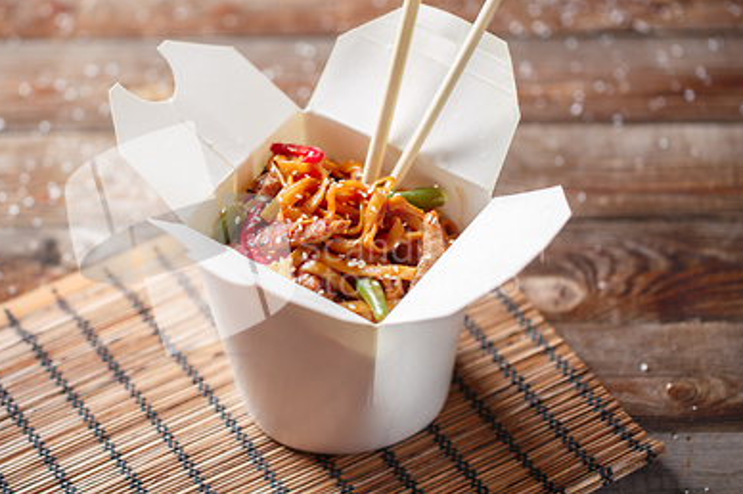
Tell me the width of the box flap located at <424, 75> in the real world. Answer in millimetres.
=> 76mm wide.
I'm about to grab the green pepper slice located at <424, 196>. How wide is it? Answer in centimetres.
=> I'd say 0.8cm.
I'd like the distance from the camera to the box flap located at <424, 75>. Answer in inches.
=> The depth is 18.3in.
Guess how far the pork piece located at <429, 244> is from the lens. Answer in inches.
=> 17.6in.
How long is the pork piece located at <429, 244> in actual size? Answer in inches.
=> Roughly 1.2in at its longest.
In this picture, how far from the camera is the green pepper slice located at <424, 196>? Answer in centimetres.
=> About 46.4cm.
